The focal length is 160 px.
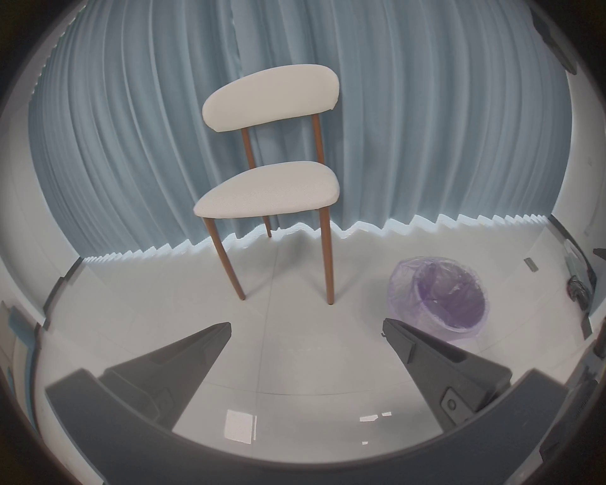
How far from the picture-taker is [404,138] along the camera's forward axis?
24.15 inches

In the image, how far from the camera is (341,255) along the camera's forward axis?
793mm

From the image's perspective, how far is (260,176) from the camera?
1.582 ft

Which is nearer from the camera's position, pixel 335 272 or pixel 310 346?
pixel 310 346

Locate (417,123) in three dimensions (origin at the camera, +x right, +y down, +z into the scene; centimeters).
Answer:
(50.4, -52.4, 52.7)

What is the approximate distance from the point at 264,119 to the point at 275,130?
0.116 meters

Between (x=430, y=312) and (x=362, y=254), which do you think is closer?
(x=430, y=312)

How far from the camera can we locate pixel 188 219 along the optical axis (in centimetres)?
84.0

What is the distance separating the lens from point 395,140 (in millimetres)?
553

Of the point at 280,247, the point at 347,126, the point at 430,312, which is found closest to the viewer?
the point at 430,312

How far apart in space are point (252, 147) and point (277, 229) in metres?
0.475

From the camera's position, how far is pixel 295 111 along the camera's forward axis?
48.8cm

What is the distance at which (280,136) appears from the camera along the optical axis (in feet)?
2.177

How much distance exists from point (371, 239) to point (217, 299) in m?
0.829

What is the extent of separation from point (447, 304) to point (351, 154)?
26.79 inches

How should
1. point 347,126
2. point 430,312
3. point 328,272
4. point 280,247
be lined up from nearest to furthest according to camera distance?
point 430,312 < point 328,272 < point 347,126 < point 280,247

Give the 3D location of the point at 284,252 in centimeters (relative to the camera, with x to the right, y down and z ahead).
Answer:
(-9.9, 4.9, 86.3)

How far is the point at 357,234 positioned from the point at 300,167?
54.8 cm

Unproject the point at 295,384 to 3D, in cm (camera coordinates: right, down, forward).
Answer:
(-2.3, 43.8, 40.6)

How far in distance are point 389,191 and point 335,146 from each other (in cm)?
32.9

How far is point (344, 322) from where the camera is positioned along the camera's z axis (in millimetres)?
547

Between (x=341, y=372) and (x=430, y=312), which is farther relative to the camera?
(x=341, y=372)

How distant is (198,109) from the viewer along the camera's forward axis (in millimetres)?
482
